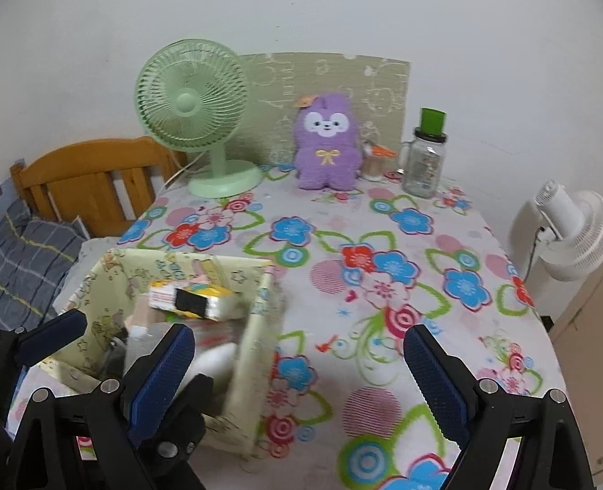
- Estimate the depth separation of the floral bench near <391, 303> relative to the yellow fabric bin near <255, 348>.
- 14.7 centimetres
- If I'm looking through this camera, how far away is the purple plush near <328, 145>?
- 52.8 centimetres
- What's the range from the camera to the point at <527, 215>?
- 67.3 centimetres
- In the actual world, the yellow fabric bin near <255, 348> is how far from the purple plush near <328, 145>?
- 44.7 centimetres
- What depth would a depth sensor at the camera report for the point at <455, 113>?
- 55.1 centimetres
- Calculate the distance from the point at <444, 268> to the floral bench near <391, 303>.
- 11.9 centimetres
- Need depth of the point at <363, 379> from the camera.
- 24.9 centimetres
